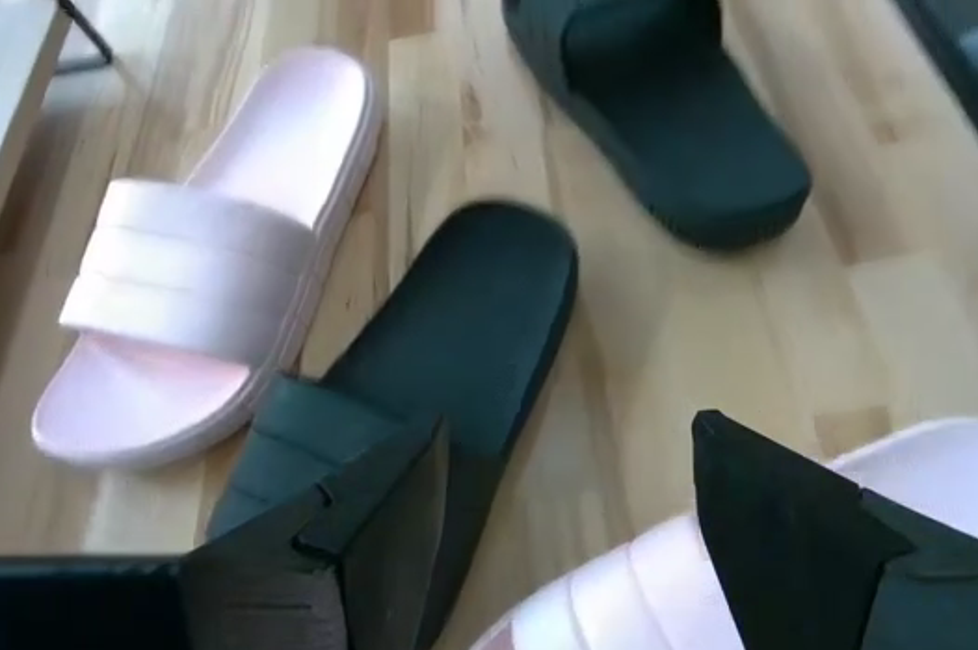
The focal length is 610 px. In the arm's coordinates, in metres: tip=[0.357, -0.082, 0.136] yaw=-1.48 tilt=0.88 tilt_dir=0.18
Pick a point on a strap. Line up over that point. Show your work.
Strap: at (670, 591)
Spot straight below the gripper: (591, 557)
Offset right in the image ≈ 0.025 m
Offset up in the image ≈ -0.012 m
Image right, in the arm's axes = (cos(yaw), sin(yaw)) = (cos(-1.48), sin(-1.48)) = (0.091, -0.996)
Image up, in the arm's axes = (-sin(yaw), cos(yaw)) = (0.996, 0.091)
Move = offset right × image right + offset up × image up = 0.025 × (0.091, -0.996) + (-0.012) × (0.996, 0.091) = (-0.010, -0.026) m
Target = tip + move = (0.357, -0.082) + (-0.010, -0.026) = (0.347, -0.108) m
Length of the move = √((-0.010)² + (-0.026)²) = 0.028 m
Already lined up (within 0.02 m)? 0.028 ≥ 0.02, so no
